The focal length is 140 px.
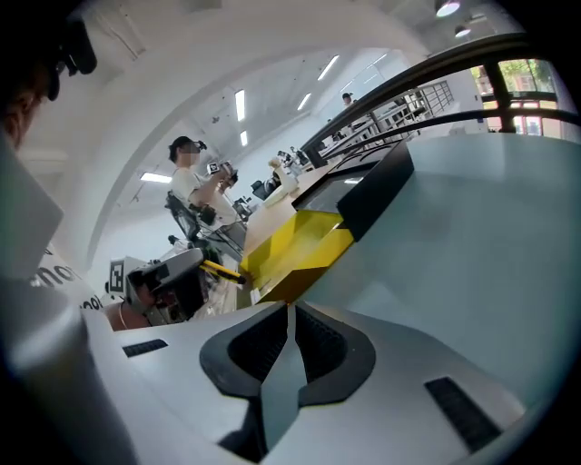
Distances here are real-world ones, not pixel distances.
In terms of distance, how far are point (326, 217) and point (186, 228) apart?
107.5cm

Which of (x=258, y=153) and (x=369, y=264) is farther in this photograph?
(x=258, y=153)

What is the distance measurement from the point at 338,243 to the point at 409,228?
0.358ft

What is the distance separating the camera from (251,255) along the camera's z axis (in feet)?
1.147

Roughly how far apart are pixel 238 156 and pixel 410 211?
5.688 meters

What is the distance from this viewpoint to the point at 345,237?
20.7cm

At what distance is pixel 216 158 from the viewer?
450.4 cm

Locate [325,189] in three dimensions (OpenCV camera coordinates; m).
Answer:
(0.084, -0.109, 0.328)

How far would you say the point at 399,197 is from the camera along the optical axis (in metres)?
0.216

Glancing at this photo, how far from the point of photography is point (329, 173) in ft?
1.206

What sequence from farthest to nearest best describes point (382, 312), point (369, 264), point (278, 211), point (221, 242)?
point (221, 242) → point (278, 211) → point (369, 264) → point (382, 312)

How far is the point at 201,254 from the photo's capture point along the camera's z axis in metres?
0.186

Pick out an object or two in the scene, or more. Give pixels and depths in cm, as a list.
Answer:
- person [194, 195]: 77.9 cm

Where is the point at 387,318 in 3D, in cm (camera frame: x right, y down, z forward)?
(9.5, 8.5, 10.7)

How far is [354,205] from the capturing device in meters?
0.196

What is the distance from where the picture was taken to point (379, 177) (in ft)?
0.662

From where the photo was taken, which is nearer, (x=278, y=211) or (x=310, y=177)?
(x=278, y=211)

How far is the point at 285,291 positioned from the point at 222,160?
591.3 centimetres
